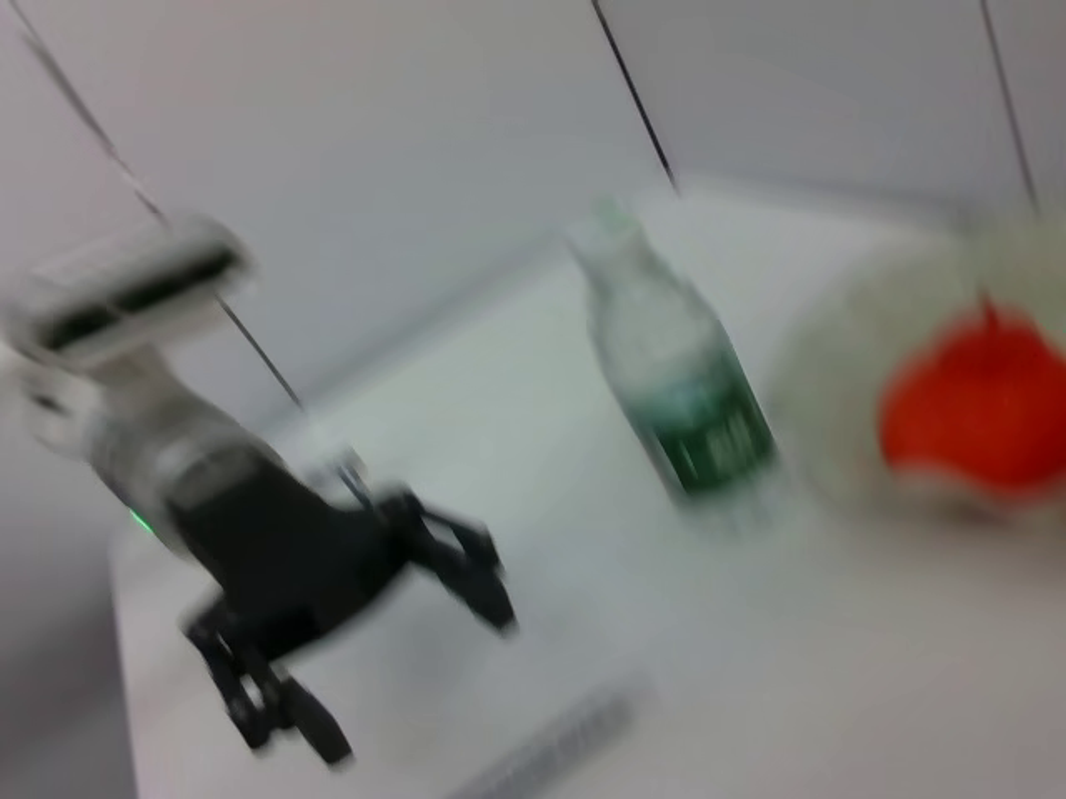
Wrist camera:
Where is the fruit plate at (883,315) relative to the bottle at (663,348) in the image, left or right? Return JSON. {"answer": "right"}
The bottle at (663,348) wider than 2.6 cm? Return JSON. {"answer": true}
